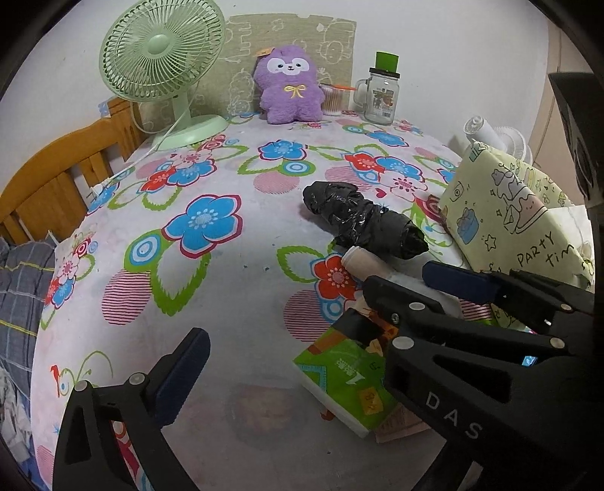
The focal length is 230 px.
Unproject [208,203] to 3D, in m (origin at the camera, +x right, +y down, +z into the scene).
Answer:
(-0.104, -0.065, 0.229)

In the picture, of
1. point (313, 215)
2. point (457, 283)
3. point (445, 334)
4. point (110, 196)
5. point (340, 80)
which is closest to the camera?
point (445, 334)

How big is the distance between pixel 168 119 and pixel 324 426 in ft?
2.19

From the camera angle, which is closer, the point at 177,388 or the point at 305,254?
the point at 177,388

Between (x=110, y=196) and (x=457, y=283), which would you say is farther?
(x=110, y=196)

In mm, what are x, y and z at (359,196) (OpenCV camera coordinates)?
(49, -60, 196)

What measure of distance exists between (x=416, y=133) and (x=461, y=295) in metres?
0.49

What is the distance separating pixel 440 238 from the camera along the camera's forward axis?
0.677 feet

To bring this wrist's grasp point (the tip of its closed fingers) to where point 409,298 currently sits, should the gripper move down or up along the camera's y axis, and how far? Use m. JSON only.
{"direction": "up", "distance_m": 0.019}

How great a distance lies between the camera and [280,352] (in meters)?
0.14

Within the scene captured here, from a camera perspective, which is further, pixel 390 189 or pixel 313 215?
pixel 390 189

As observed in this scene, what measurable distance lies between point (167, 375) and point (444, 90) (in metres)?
0.91

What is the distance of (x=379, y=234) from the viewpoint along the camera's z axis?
0.17 metres

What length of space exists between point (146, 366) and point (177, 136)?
40.9cm

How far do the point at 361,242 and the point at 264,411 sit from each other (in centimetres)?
13.8

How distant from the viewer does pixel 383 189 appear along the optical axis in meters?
0.25

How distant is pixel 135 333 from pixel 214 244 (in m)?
0.10

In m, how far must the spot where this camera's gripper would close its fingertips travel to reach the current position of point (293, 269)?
0.06

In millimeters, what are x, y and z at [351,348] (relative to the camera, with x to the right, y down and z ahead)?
(23, 41, 106)

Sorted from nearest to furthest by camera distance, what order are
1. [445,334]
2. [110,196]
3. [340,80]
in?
[445,334]
[110,196]
[340,80]

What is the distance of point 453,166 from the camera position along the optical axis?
13.21 inches

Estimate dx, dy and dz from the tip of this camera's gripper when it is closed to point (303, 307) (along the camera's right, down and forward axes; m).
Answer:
(-0.001, -0.006, 0.024)

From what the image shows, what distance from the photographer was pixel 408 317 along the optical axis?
0.08 metres

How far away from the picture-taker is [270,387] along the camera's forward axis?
12.0cm

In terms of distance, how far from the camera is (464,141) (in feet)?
2.19

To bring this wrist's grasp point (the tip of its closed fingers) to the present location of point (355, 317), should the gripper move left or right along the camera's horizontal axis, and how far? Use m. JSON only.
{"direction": "right", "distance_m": 0.027}

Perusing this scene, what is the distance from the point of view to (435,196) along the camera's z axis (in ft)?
0.84
